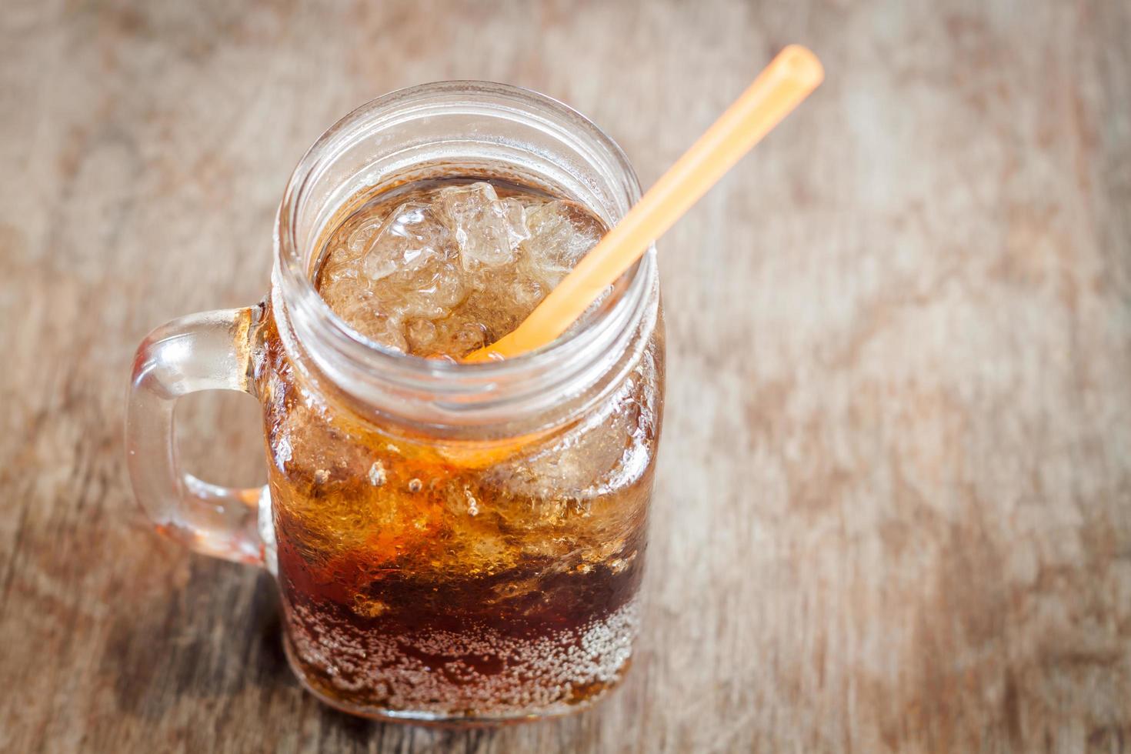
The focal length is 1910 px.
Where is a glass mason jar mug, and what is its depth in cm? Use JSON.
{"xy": [430, 449], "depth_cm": 36.4}
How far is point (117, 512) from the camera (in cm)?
47.2
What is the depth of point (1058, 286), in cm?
51.7
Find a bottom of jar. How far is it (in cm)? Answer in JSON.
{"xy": [449, 717], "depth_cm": 43.8}
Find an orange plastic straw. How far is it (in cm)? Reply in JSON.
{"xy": [668, 200], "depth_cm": 33.5}
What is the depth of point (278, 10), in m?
0.552
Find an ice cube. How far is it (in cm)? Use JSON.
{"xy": [482, 224], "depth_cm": 38.6}
